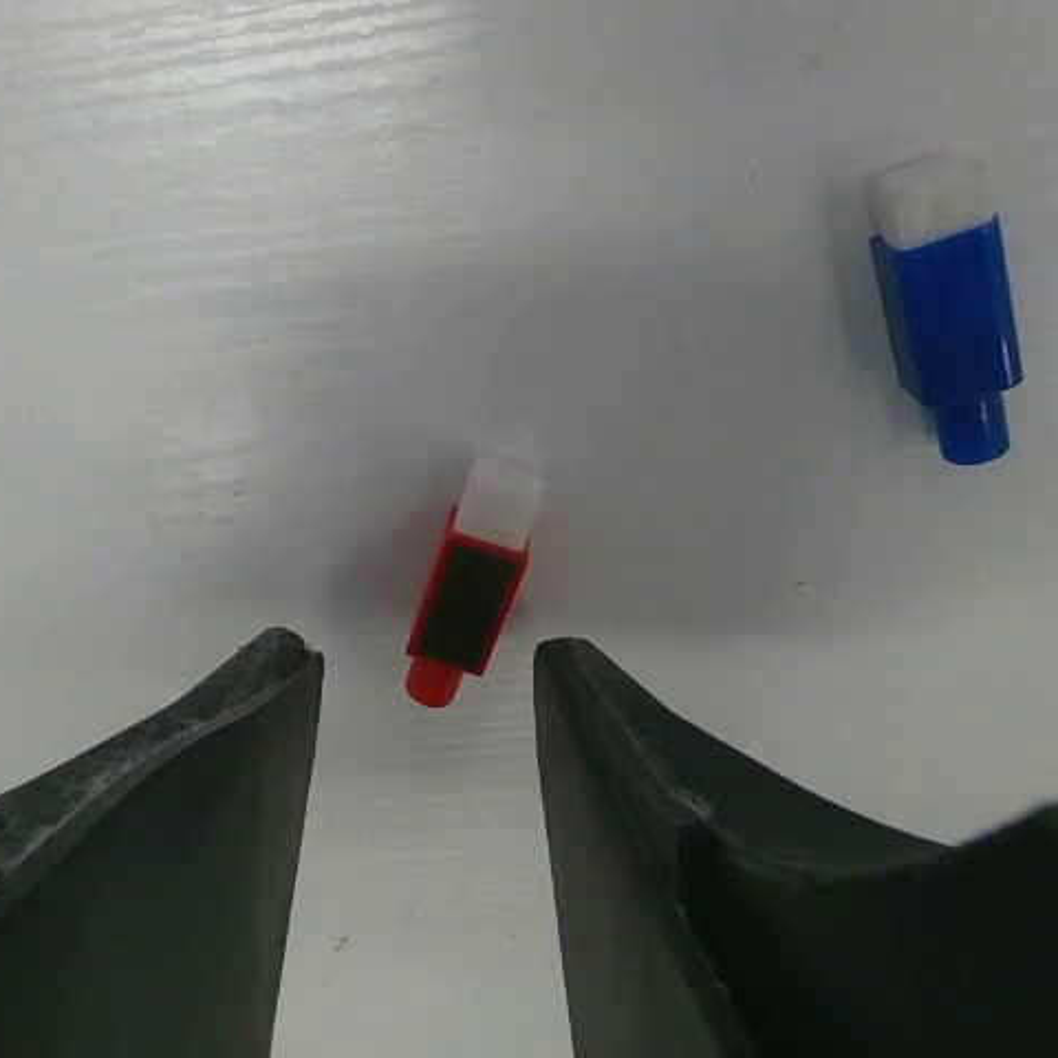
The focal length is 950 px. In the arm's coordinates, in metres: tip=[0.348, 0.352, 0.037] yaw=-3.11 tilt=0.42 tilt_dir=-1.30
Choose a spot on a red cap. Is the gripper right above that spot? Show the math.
Red cap: pixel (470, 583)
Going straight down, the gripper lands at: (423, 637)
Error right in the picture ≈ 0.007 m
Error up in the picture ≈ 0.010 m
Picture right, in the arm's axes = (cos(yaw), sin(yaw)) = (cos(-3.11), sin(-3.11)) = (-1.000, -0.032)
Picture up, in the arm's axes = (-sin(yaw), cos(yaw)) = (0.032, -1.000)
Move = error right × picture right + error up × picture up = 0.007 × (-1.000, -0.032) + 0.010 × (0.032, -1.000) = (-0.007, -0.010) m
Target = tip + move = (0.348, 0.352) + (-0.007, -0.010) = (0.341, 0.342) m
Distance to move = √((-0.007)² + (-0.010)²) = 0.012 m
Lined up (within 0.02 m)? 0.012 < 0.02, so yes
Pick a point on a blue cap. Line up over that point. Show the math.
Blue cap: pixel (948, 311)
Going straight down, the gripper lands at: (423, 637)
Error right in the picture ≈ 0.068 m
Error up in the picture ≈ 0.054 m
Picture right, in the arm's axes = (cos(yaw), sin(yaw)) = (cos(-3.11), sin(-3.11)) = (-1.000, -0.032)
Picture up, in the arm's axes = (-sin(yaw), cos(yaw)) = (0.032, -1.000)
Move = error right × picture right + error up × picture up = 0.068 × (-1.000, -0.032) + 0.054 × (0.032, -1.000) = (-0.066, -0.056) m
Target = tip + move = (0.348, 0.352) + (-0.066, -0.056) = (0.282, 0.296) m
Distance to move = √((-0.066)² + (-0.056)²) = 0.087 m
Already lined up (within 0.02 m)? 0.087 ≥ 0.02, so no
